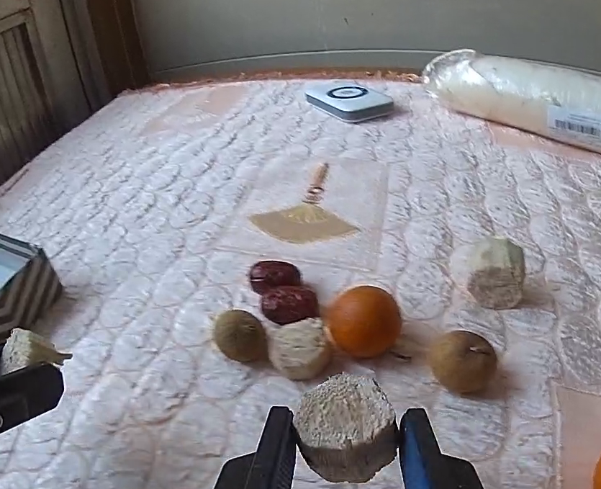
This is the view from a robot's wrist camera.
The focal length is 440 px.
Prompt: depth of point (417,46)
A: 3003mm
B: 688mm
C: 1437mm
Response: B

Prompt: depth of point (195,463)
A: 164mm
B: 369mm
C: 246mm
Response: A

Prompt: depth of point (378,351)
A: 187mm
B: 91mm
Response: A

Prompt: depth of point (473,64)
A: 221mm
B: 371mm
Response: B

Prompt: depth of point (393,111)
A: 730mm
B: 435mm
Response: B

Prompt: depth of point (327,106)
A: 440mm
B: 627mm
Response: A

